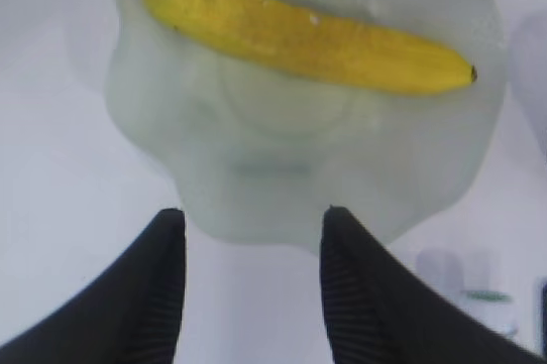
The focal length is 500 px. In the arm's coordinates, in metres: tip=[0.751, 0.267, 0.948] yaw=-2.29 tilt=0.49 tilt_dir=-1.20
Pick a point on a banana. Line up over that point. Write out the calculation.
Banana: pixel (246, 24)
Spot straight below the gripper: (179, 187)
Gap right in the picture ≈ 0.034 m
Gap up in the picture ≈ 0.092 m
Picture right, in the arm's axes = (cos(yaw), sin(yaw)) = (cos(-2.29), sin(-2.29)) = (-0.659, -0.752)
Picture up, in the arm's axes = (-sin(yaw), cos(yaw)) = (0.752, -0.659)
Move = gap right × picture right + gap up × picture up = 0.034 × (-0.659, -0.752) + 0.092 × (0.752, -0.659) = (0.047, -0.086) m
Goal = tip + move = (0.751, 0.267) + (0.047, -0.086) = (0.798, 0.181) m
Distance to move = √(0.047² + (-0.086)²) = 0.098 m
Lined up before moving (within 0.02 m)? 0.098 ≥ 0.02, so no
